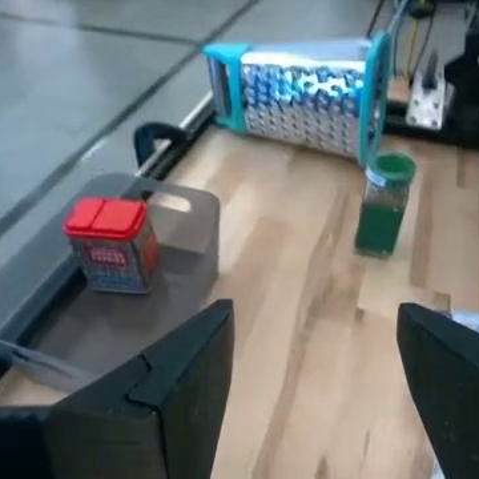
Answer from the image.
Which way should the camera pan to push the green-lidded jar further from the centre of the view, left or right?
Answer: Left.
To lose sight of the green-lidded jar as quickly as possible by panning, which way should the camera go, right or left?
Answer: Left.
